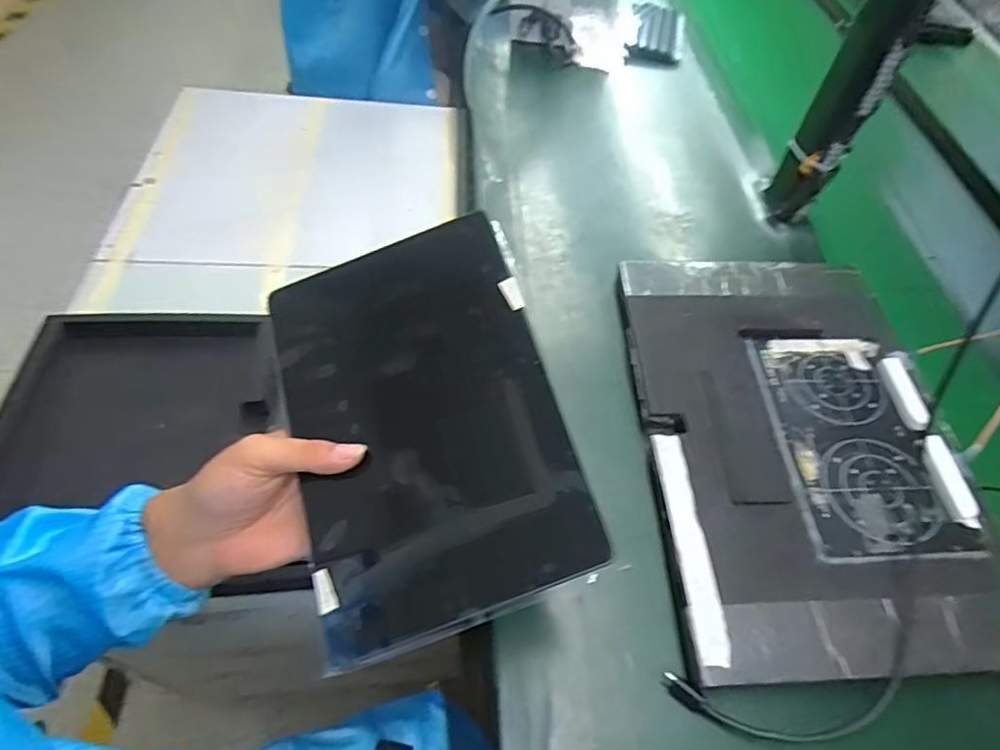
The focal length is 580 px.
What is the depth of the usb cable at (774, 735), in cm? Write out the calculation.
Edges: (663, 687), (913, 612)
Actual span ≈ 17.3 cm
Span in the image = sqrt((913 - 663)^2 + (687 - 612)^2) = 261 px
Distance from the camera = focal length * actual span / span in the image = 580 * 17.3 / 261 = 38.4 cm
